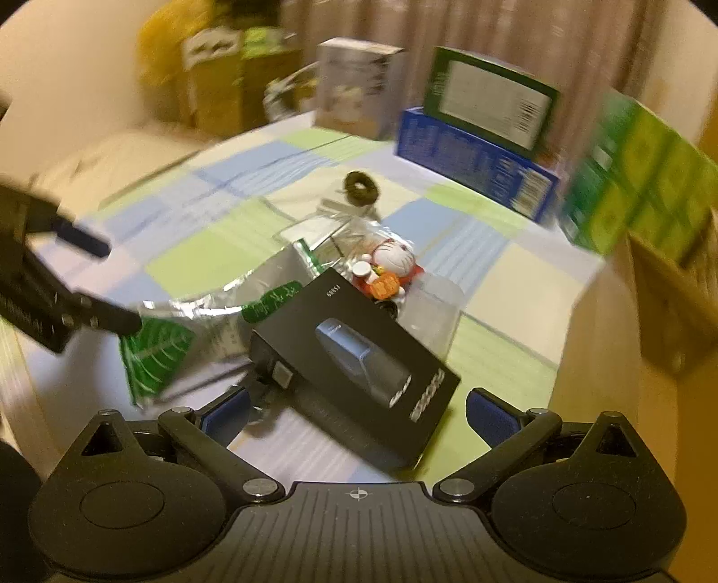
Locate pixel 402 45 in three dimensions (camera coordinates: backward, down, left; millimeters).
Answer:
(-1182, -1224, -207)

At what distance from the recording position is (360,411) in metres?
0.180

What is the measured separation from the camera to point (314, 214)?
0.389m

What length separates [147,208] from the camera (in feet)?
1.183

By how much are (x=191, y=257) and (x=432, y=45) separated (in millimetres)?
1416

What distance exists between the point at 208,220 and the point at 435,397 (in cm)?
31.7

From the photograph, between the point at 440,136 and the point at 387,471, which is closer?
the point at 387,471

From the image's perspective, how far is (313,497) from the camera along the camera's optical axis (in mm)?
54

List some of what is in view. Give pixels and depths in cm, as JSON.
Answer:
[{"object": "black box", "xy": [354, 363], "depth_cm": 19.3}]

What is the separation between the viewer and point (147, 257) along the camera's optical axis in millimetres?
306

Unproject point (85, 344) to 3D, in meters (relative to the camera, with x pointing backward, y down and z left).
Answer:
(-0.224, 0.029, 0.242)

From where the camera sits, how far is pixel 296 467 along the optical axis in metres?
0.201

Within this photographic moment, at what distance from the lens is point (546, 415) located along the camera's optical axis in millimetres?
83

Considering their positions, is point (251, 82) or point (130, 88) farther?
point (130, 88)

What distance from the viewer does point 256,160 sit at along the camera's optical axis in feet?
1.538

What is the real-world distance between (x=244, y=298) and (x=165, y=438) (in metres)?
0.171

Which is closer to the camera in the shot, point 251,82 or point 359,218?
point 359,218

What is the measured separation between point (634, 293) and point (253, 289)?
291 mm
